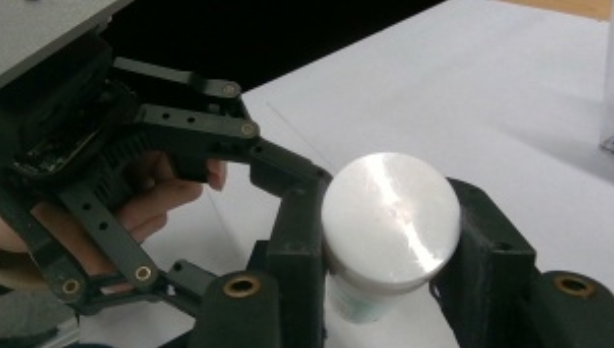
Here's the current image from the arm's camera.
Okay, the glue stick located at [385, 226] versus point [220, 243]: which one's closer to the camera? the glue stick located at [385, 226]
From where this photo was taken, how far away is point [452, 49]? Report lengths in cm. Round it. about 44 centimeters
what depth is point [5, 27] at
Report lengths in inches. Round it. about 5 inches
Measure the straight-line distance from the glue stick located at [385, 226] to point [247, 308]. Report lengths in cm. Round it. about 3 centimeters
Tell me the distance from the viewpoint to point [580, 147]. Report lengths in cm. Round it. about 27 centimeters
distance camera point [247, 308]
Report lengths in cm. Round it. about 6 centimeters
